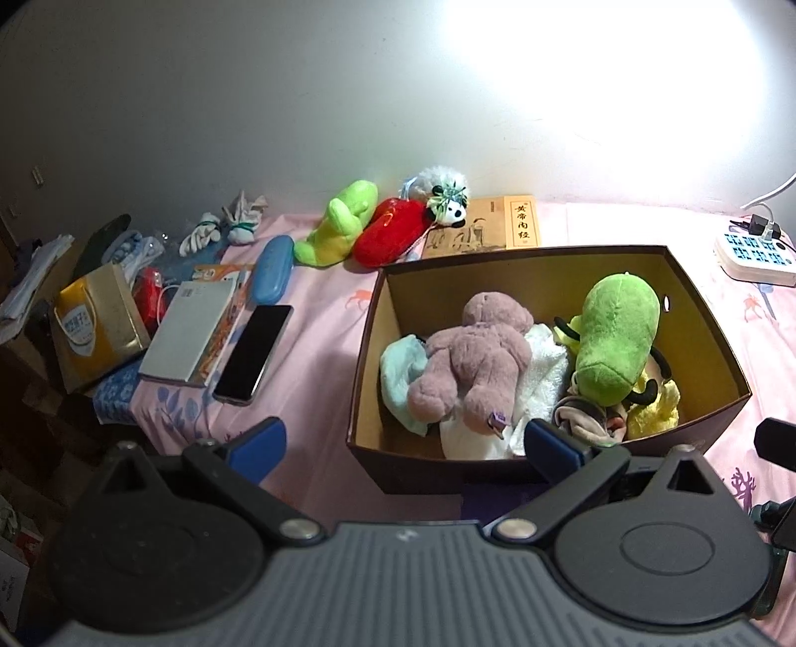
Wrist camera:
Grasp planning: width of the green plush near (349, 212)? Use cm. About 6.5 centimeters.
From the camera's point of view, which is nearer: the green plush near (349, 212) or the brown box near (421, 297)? The brown box.
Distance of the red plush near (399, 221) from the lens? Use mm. About 564 millimeters.
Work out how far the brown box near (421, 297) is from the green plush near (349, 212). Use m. About 0.237 meters.
